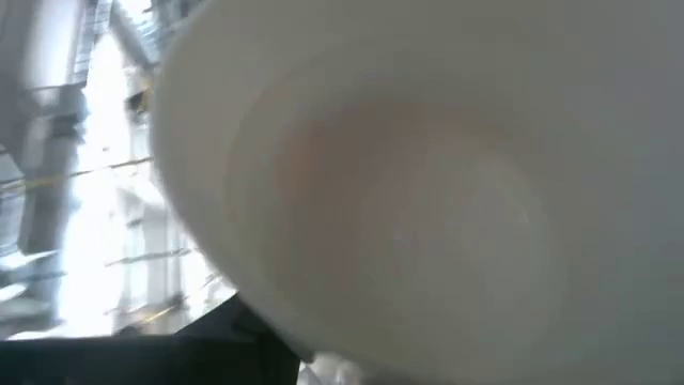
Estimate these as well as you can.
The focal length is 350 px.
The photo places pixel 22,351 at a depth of three centimetres.
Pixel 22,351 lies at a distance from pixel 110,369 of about one centimetre.
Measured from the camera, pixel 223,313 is six centimetres away.
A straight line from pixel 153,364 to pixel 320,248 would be eight centimetres long.
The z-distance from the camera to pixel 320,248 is eleven centimetres.
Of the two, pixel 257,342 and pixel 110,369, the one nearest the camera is pixel 110,369.
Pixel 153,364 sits four centimetres from the camera.
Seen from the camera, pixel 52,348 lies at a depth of three centimetres.
